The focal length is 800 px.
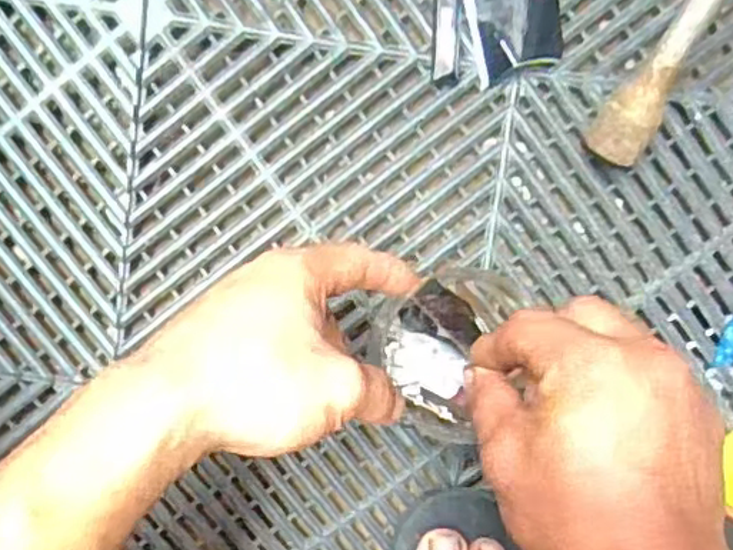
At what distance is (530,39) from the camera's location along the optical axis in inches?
18.28

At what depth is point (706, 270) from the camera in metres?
0.471

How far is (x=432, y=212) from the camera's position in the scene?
0.465 metres

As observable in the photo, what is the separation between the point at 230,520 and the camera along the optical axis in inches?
17.53

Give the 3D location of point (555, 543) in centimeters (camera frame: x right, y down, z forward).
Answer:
(6.7, 9.6, 27.5)

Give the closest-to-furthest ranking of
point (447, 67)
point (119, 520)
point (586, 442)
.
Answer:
point (119, 520) < point (586, 442) < point (447, 67)

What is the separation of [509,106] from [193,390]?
0.277m

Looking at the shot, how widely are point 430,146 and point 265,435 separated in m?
0.238

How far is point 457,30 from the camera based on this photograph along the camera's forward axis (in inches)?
18.26

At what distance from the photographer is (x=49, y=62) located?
1.488 feet

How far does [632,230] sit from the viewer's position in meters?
0.469

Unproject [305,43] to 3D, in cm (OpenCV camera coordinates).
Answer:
(-3.4, -11.8, 46.2)

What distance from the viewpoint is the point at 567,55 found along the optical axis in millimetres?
472

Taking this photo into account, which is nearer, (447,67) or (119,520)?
(119,520)

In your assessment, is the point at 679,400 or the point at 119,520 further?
the point at 679,400

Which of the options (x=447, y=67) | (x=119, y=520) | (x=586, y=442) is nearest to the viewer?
(x=119, y=520)

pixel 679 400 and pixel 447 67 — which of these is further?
pixel 447 67

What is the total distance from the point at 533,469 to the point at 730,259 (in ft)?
0.820

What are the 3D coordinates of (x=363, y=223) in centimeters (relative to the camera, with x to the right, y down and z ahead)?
(-0.3, -2.4, 46.1)

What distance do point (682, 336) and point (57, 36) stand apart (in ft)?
1.246

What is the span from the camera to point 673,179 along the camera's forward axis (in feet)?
1.548

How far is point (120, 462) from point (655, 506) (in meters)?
0.178

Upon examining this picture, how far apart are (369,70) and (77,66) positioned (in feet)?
0.510
